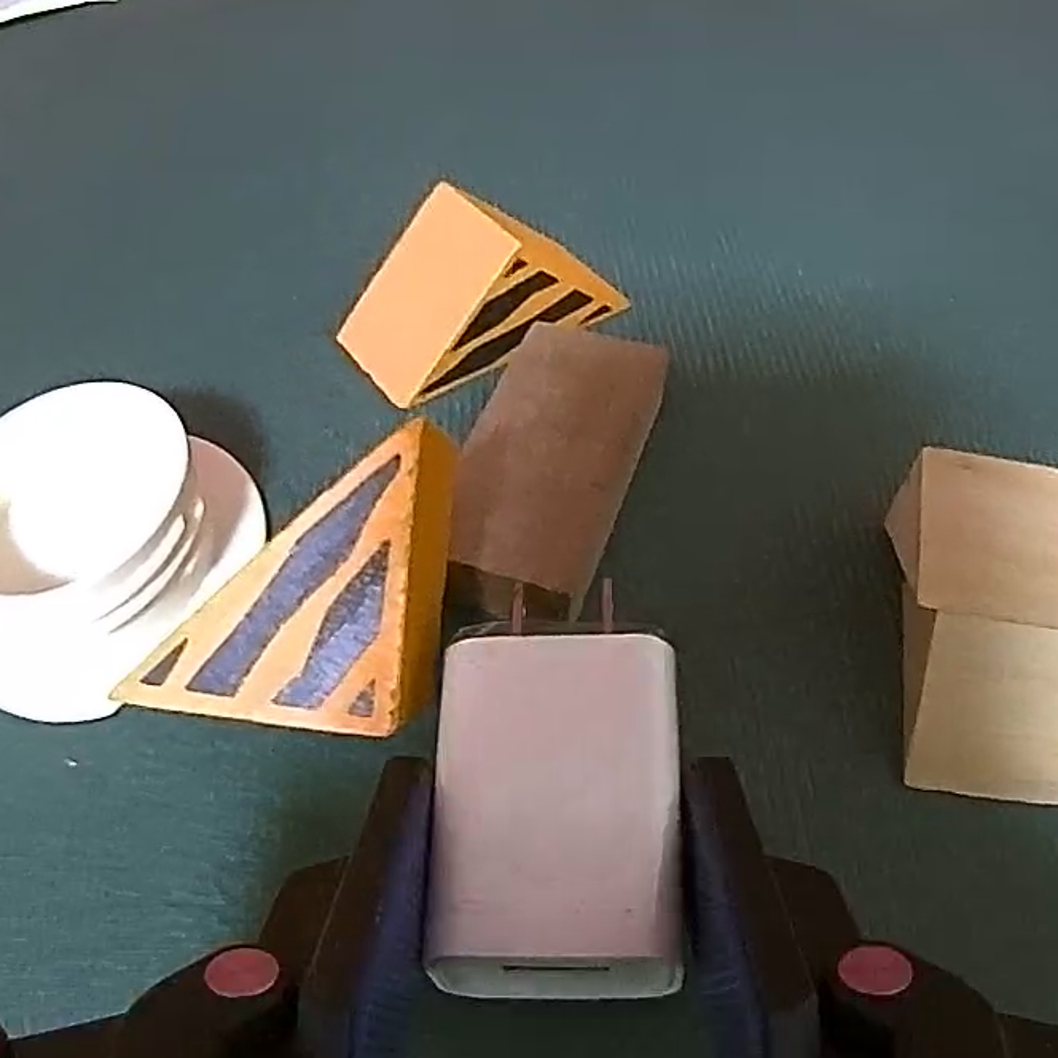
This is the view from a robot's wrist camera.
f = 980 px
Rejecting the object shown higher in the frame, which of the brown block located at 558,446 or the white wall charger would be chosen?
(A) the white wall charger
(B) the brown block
(A)

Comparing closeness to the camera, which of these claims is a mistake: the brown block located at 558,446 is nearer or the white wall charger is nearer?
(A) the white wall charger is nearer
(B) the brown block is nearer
(B)

